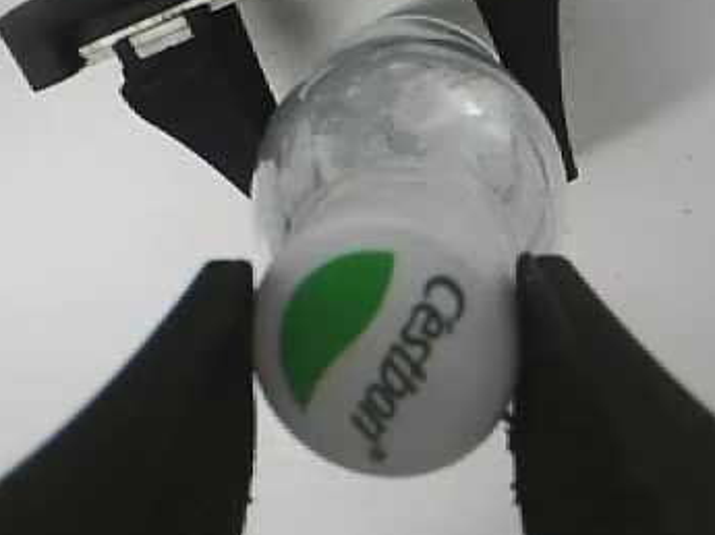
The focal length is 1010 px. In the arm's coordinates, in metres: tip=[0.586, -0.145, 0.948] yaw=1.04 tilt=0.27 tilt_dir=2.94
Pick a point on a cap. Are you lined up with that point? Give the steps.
Cap: pixel (384, 357)
Spot straight below the gripper: (389, 343)
Offset right in the image ≈ 0.000 m
Offset up in the image ≈ 0.004 m
Image right, in the arm's axes = (cos(yaw), sin(yaw)) = (cos(1.04), sin(1.04)) = (0.506, 0.862)
Image up, in the arm's axes = (-sin(yaw), cos(yaw)) = (-0.862, 0.506)
Move = offset right × image right + offset up × image up = 0.000 × (0.506, 0.862) + 0.004 × (-0.862, 0.506) = (-0.003, 0.002) m
Goal = tip + move = (0.586, -0.145) + (-0.003, 0.002) = (0.583, -0.143) m
Distance to move = √((-0.003)² + 0.002²) = 0.004 m
Lined up (within 0.02 m)? 0.004 < 0.02, so yes
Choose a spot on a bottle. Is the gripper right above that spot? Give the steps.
Bottle: pixel (405, 137)
Spot straight below the gripper: (389, 343)
Offset right in the image ≈ 0.000 m
Offset up in the image ≈ 0.018 m
Image right, in the arm's axes = (cos(yaw), sin(yaw)) = (cos(1.04), sin(1.04)) = (0.506, 0.862)
Image up, in the arm's axes = (-sin(yaw), cos(yaw)) = (-0.862, 0.506)
Move = offset right × image right + offset up × image up = 0.000 × (0.506, 0.862) + 0.018 × (-0.862, 0.506) = (-0.016, 0.009) m
Goal = tip + move = (0.586, -0.145) + (-0.016, 0.009) = (0.570, -0.136) m
Distance to move = √((-0.016)² + 0.009²) = 0.018 m
Lined up (within 0.02 m)? 0.018 < 0.02, so yes
